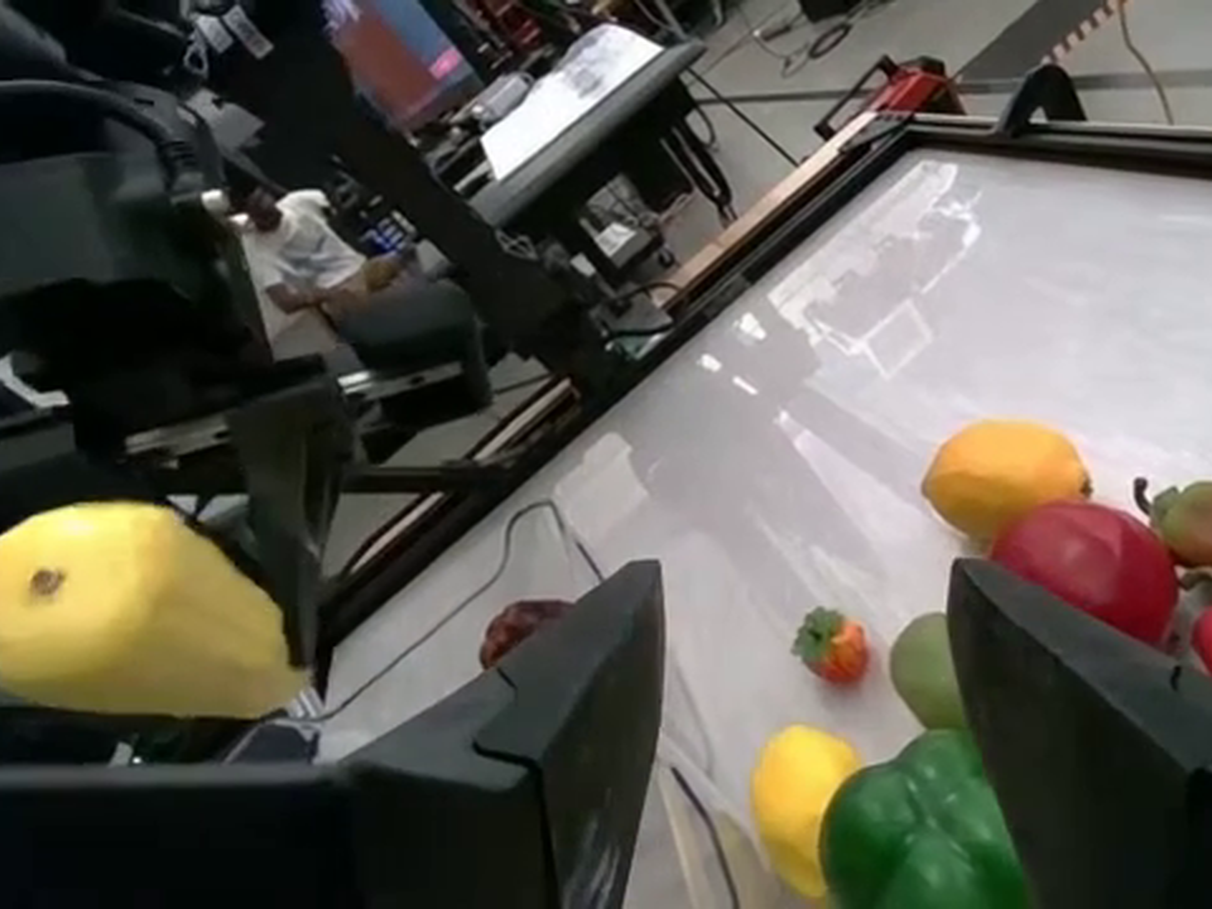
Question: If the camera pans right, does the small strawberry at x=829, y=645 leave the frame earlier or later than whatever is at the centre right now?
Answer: later

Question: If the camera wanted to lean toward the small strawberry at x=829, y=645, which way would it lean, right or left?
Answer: right

